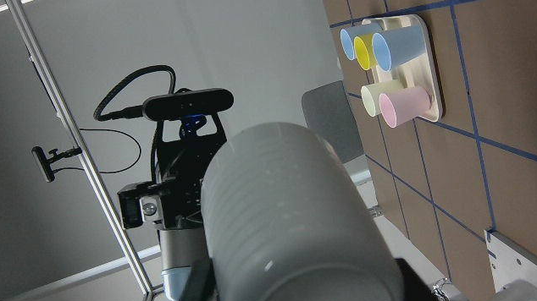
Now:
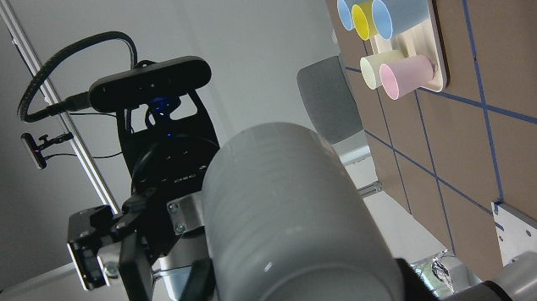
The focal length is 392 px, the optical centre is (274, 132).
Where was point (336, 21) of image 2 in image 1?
[340, 50]
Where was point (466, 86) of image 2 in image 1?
[460, 118]
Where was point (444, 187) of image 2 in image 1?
[440, 214]
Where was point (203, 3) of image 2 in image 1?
[213, 26]
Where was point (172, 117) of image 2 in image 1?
moved
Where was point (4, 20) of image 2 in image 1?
[23, 39]
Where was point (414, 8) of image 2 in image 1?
[412, 42]
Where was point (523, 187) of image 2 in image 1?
[513, 216]
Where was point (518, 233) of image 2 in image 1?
[510, 262]
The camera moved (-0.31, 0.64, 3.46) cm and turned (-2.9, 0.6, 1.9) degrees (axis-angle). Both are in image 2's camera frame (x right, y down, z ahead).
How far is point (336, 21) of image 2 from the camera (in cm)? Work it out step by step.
In image 1: (340, 50)
Lens distortion: small
Without the rotation = (340, 50) rotated by (2.9, -0.6, -1.9) degrees = (333, 27)
Disparity in y = 27 - 21 = 6 px, too small to triangulate
Depth ≈ 122.6 cm
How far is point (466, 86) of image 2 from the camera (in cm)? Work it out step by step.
In image 1: (460, 118)
Lens distortion: small
Without the rotation = (460, 118) rotated by (2.9, -0.6, -1.9) degrees = (455, 92)
Disparity in x = 455 - 466 = -11 px
Pixels from centre = 455 - 274 = 181 px
Depth = (focal length * move right - pixels from centre * move ahead) / disparity = (392 * (-0.31) - 181 * 3.46) / (-11) = (-121.52 - 626.26) / (-11) = -747.78 / (-11) = 68.0 cm
